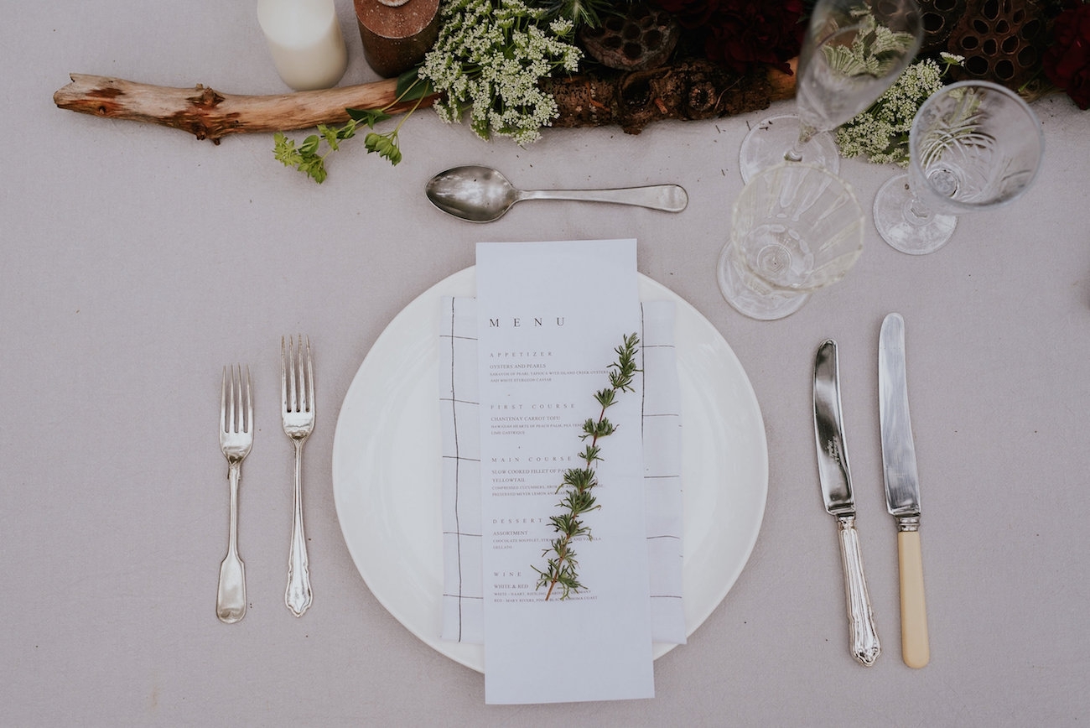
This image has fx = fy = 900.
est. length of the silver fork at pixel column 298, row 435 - 0.184 m.
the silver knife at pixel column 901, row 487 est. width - 0.021 m.
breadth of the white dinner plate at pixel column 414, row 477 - 0.276 m.
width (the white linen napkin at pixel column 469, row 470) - 0.152 m.
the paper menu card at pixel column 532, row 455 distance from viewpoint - 0.574 m.
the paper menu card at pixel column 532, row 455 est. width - 0.100 m.
